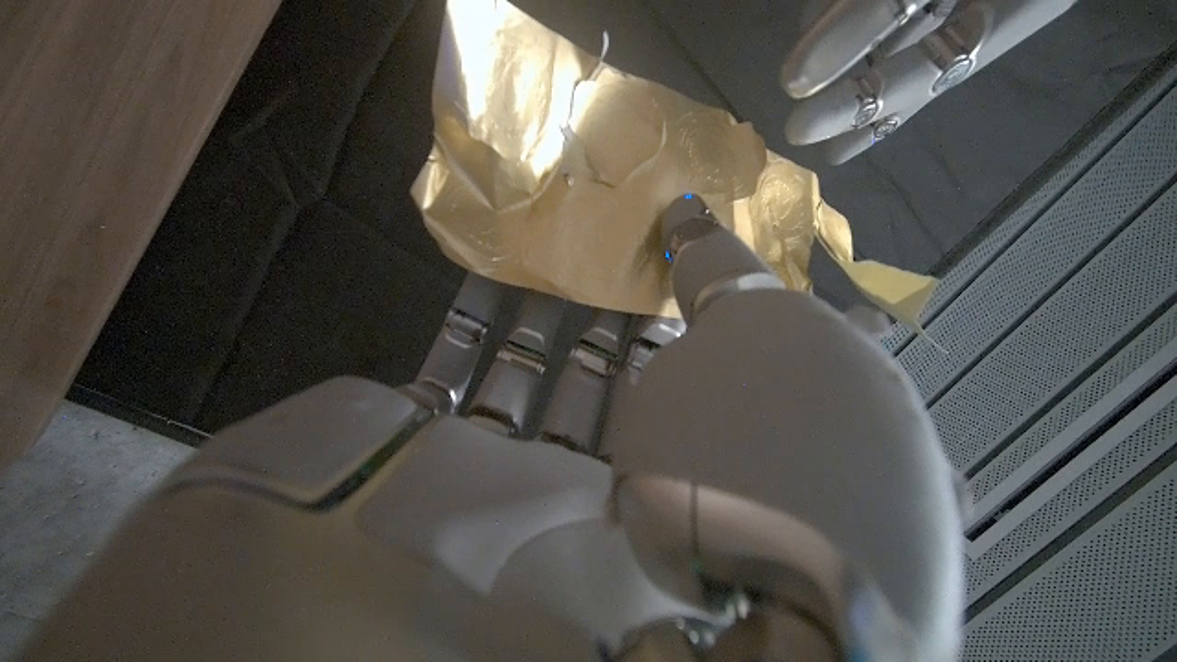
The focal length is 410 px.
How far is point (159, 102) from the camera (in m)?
0.349
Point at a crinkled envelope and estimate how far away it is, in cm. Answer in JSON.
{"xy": [574, 146], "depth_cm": 13.2}
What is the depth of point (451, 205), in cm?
12.4
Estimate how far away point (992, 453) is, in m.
1.133
